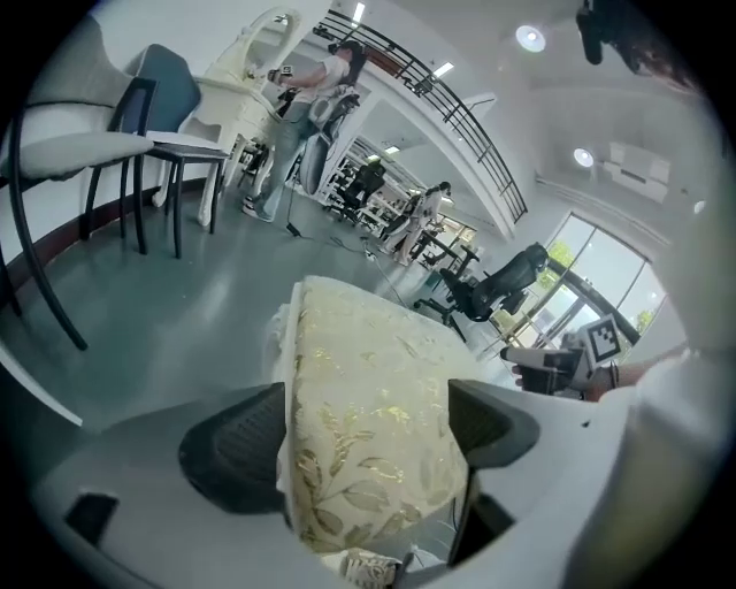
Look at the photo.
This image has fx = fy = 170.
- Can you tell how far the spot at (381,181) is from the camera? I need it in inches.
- Roughly 105.5 inches.
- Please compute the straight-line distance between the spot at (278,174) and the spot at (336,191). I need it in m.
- Roughly 2.178 metres.
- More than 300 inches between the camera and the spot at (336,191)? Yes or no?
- No.
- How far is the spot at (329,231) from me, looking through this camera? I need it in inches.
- Roughly 81.3 inches.
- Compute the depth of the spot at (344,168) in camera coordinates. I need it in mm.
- Roughly 3284 millimetres.
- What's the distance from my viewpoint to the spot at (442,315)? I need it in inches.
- Roughly 71.8 inches.
